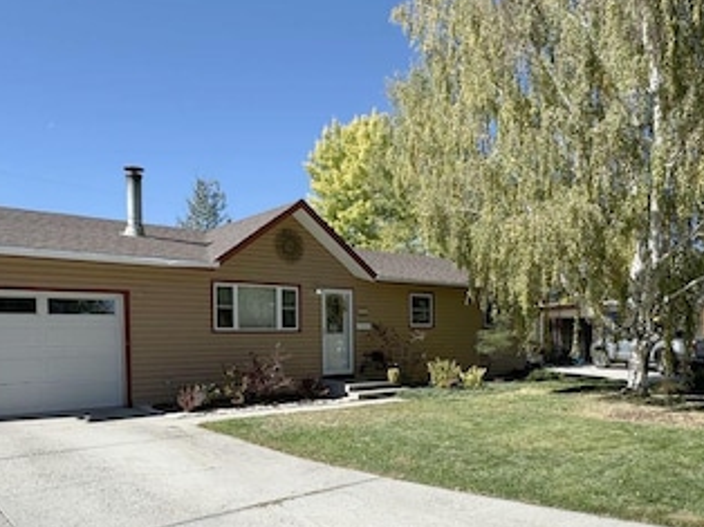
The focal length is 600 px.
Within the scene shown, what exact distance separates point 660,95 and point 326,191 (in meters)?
20.2

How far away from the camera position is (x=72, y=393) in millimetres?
10637

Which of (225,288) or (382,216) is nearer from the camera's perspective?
(225,288)

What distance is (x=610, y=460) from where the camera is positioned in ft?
20.1

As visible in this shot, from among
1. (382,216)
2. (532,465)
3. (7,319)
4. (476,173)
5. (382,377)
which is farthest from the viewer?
(382,216)

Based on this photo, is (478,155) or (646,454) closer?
(646,454)

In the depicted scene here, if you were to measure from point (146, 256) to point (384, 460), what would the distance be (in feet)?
23.3

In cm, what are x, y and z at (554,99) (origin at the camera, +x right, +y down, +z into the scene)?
(366, -282, 1146)

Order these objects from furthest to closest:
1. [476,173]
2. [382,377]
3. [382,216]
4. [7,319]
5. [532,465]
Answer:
1. [382,216]
2. [382,377]
3. [476,173]
4. [7,319]
5. [532,465]

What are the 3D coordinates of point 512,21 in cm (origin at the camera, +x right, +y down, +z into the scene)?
(292, -427, 1183)

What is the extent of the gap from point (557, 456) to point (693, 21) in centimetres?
730

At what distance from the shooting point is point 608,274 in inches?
408

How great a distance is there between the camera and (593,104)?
10.9 metres

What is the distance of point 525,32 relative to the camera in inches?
461

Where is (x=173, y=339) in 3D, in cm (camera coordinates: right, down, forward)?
(-363, 163, 1201)

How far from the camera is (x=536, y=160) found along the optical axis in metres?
11.0

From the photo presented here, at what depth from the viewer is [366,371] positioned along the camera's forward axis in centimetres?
1496

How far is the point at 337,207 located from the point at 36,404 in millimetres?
20299

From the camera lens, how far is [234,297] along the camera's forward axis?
13.0m

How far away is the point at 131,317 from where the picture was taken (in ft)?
37.7

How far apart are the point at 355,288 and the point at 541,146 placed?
19.4ft

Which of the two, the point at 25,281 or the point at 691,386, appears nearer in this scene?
the point at 25,281

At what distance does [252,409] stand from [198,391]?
3.45 ft
